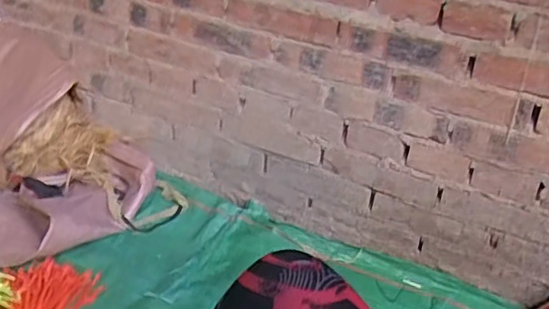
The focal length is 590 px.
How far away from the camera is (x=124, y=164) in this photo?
1.473 meters

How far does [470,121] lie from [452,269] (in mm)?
321

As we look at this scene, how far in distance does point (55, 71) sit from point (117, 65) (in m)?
0.145

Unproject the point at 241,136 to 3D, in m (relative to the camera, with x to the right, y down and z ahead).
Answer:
(-0.077, -0.041, 1.388)

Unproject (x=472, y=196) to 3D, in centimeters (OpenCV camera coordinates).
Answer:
(37.2, 7.9, 110.2)

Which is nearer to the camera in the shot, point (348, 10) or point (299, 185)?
point (348, 10)

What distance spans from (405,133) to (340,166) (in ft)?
0.570

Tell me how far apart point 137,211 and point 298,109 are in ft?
1.559

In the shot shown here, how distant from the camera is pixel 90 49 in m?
1.521

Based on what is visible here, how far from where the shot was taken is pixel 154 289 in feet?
3.824

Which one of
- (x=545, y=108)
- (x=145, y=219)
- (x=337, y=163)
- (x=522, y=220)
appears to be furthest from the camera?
(x=145, y=219)

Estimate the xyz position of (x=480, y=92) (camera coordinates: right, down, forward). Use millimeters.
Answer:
(357, -107, 1021)

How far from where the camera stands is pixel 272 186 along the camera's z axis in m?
1.367

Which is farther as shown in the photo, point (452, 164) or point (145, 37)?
point (145, 37)

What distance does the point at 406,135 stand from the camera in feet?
3.732

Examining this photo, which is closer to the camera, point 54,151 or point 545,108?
point 545,108

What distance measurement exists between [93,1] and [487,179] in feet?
3.315

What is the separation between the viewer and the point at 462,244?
114.9 centimetres

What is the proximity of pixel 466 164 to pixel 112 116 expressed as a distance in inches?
35.94

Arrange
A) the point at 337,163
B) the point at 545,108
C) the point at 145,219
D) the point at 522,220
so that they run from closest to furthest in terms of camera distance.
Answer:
the point at 545,108 → the point at 522,220 → the point at 337,163 → the point at 145,219

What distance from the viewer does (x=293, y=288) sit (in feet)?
1.558

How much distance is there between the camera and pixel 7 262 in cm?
113.3

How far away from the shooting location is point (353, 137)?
1.202 metres
